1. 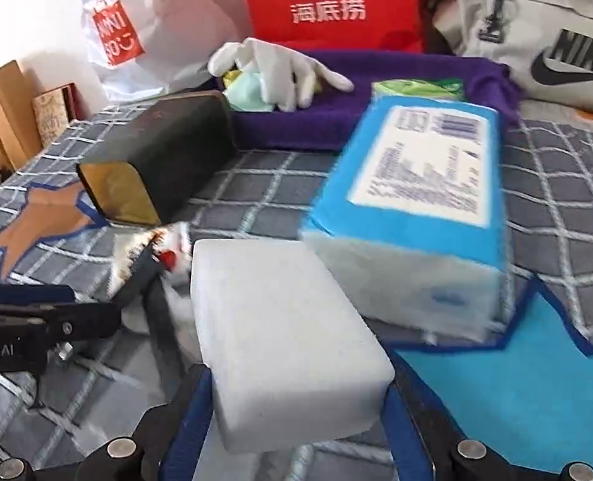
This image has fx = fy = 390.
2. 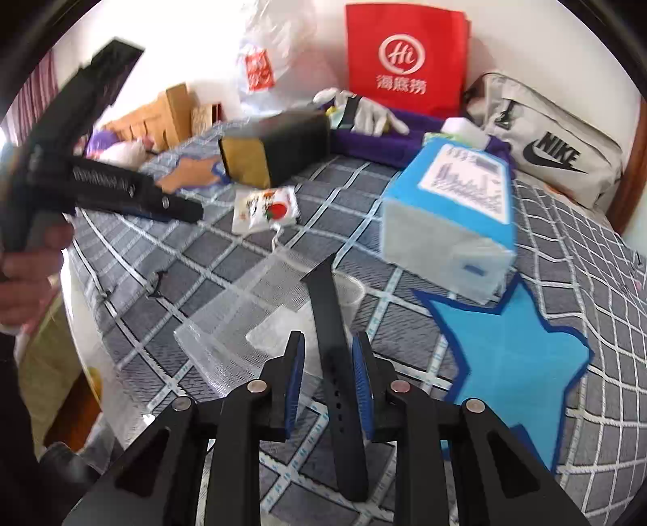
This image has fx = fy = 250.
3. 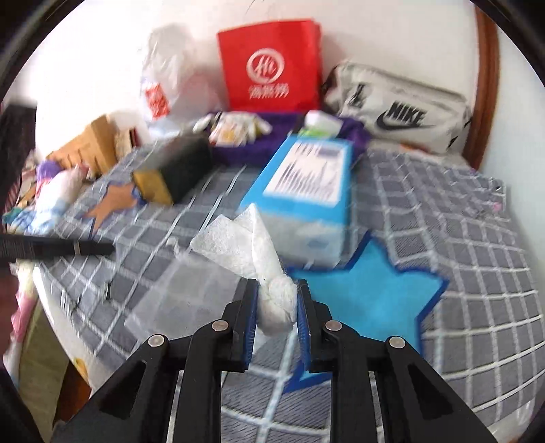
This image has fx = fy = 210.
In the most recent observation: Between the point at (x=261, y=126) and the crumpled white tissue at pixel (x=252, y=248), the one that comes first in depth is the crumpled white tissue at pixel (x=252, y=248).
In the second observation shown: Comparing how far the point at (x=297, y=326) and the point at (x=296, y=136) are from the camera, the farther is the point at (x=296, y=136).
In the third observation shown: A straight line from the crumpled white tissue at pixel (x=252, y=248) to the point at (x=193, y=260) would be 10.1 cm long.
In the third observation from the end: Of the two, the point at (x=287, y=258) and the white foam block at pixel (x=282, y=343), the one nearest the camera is the white foam block at pixel (x=282, y=343).
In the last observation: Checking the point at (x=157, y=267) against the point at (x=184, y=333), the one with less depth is the point at (x=184, y=333).
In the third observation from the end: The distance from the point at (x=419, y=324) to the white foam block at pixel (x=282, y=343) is 9.8 cm.
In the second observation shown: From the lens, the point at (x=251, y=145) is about 21.7 cm away.
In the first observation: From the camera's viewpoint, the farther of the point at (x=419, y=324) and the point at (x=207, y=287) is the point at (x=419, y=324).
